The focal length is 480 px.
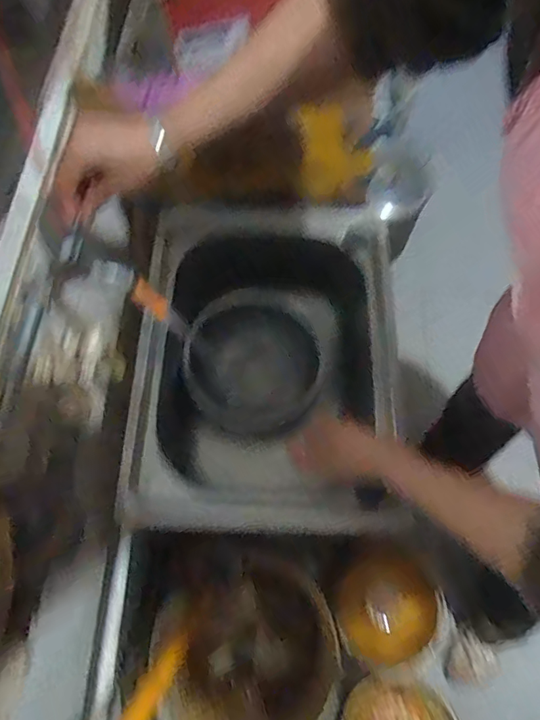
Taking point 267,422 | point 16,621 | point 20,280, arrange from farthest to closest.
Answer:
point 267,422 → point 20,280 → point 16,621

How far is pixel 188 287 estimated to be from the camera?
32.89 inches

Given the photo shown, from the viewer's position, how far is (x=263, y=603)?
42.95 inches

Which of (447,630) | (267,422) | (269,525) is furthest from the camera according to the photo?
(447,630)

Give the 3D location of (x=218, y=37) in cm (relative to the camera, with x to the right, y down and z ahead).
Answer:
(-6.5, -40.9, 60.7)

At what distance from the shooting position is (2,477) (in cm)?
45.5

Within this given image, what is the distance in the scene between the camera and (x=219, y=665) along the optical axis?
3.292 feet

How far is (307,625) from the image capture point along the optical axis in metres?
1.067

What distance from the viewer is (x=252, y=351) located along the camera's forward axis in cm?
78.5

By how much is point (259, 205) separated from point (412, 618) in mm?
897

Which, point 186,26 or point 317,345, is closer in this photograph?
point 186,26

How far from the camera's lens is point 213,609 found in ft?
3.508

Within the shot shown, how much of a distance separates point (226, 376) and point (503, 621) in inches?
33.79

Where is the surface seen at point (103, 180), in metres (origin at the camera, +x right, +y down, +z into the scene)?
(-0.167, -0.179, 0.479)

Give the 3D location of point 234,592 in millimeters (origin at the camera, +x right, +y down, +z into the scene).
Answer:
(-82, 531, 1095)

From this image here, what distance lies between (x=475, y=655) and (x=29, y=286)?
1.123 m

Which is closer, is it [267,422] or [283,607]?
[267,422]

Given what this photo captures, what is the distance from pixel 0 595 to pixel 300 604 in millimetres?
811

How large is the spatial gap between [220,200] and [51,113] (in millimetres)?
249

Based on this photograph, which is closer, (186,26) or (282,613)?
(186,26)

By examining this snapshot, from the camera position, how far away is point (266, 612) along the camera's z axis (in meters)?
1.081

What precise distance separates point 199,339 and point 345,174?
338mm

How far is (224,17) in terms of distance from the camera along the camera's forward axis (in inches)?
23.30
